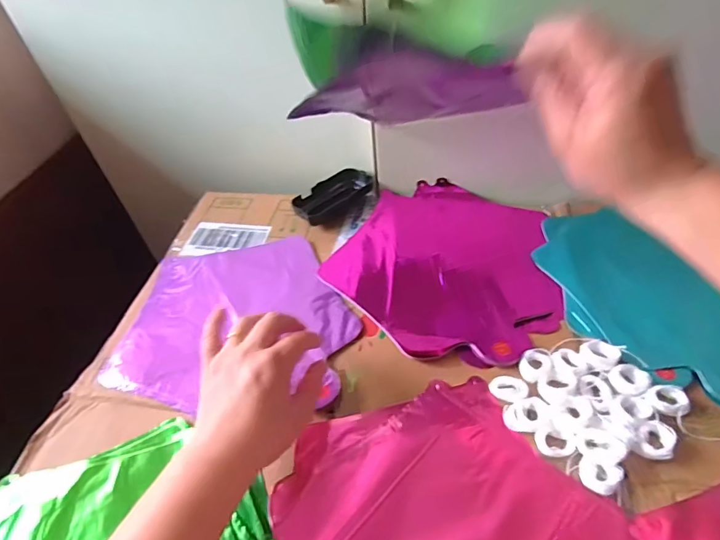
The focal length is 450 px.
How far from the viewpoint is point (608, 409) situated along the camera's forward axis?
36.1cm

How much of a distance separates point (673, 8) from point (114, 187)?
0.86 meters

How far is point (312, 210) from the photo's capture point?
58.3 centimetres

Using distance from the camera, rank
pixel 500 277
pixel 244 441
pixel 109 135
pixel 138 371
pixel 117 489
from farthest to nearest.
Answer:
pixel 109 135 → pixel 500 277 → pixel 138 371 → pixel 117 489 → pixel 244 441

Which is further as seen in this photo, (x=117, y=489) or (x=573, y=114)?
(x=117, y=489)

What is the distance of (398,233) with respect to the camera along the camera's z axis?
0.54m

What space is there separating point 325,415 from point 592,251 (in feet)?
1.09

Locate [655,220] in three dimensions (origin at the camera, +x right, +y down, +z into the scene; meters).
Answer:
(0.171, -0.029, 0.261)

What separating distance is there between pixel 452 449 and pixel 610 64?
280mm

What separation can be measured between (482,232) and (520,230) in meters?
0.04

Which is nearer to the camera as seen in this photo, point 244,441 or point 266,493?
point 244,441

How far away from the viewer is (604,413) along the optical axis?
0.36 meters

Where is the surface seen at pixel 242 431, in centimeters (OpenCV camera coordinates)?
(-7.8, 10.7, 29.7)

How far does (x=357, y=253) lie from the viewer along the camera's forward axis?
52.5 centimetres

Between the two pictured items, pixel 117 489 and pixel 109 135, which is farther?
pixel 109 135

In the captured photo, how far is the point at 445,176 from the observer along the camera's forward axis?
22.72 inches

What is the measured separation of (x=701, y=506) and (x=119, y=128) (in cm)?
83.6

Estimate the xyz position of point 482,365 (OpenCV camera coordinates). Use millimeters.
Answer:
(111, 87, 410)

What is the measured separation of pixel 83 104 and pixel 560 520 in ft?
2.60

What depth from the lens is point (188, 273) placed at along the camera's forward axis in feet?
1.71

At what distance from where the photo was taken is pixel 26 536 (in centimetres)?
35.1

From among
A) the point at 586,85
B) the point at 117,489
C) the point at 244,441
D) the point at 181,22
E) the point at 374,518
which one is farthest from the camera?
the point at 181,22

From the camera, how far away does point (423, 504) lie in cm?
32.8
